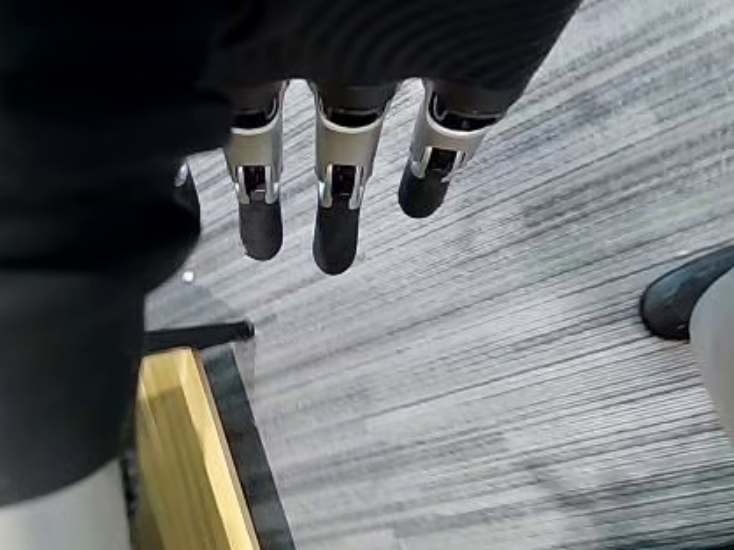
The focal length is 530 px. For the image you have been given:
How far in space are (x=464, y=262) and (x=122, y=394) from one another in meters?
0.516

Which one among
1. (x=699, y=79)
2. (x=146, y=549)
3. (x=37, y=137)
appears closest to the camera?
(x=37, y=137)

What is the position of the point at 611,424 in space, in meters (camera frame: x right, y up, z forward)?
(0.223, -0.138, 0.518)

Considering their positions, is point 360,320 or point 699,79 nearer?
point 699,79

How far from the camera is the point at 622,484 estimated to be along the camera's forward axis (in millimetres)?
517

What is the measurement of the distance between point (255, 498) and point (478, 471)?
0.285 m

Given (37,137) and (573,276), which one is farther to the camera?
(573,276)

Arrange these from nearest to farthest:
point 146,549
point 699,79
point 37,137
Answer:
point 37,137, point 699,79, point 146,549

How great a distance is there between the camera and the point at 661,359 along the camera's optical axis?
0.503m

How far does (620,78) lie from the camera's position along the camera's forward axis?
505 millimetres

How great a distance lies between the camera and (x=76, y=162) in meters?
0.043

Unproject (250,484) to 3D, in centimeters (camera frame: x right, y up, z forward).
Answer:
(-15.0, -26.9, 66.1)

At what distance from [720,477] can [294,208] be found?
0.485m

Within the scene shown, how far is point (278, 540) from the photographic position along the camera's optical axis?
0.646m

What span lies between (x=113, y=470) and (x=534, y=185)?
1.701 ft

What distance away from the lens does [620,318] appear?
0.513 m

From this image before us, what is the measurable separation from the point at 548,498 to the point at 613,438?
0.086 m

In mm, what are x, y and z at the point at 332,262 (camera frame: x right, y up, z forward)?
(-12, 4, 175)

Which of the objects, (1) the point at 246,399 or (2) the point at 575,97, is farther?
(1) the point at 246,399

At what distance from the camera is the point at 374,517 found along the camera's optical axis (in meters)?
0.600

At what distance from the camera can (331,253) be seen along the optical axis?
0.555 feet

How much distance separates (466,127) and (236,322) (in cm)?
55.1

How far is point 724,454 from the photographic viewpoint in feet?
1.601
